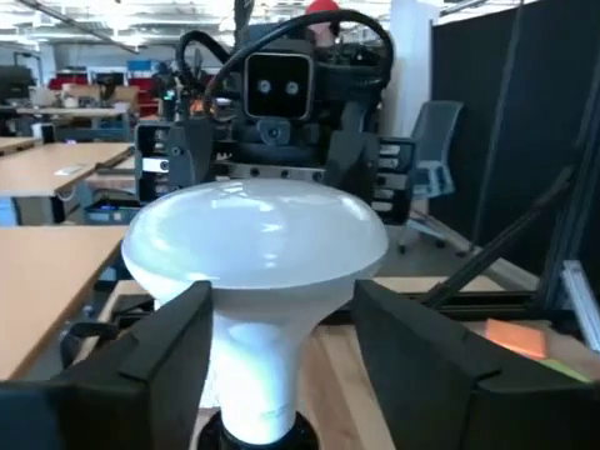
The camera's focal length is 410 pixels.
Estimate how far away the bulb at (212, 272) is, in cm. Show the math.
Physical size ≈ 7.4 cm
Endpoints: (130, 228), (312, 327)
Size in the image = sqrt((312 - 130)^2 + (327 - 228)^2) = 207 px
Depth = focal length * physical size / size in the image = 410 * 7.4 / 207 = 14.7 cm
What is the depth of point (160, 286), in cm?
12.6
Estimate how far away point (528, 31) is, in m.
2.427
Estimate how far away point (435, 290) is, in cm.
66.3
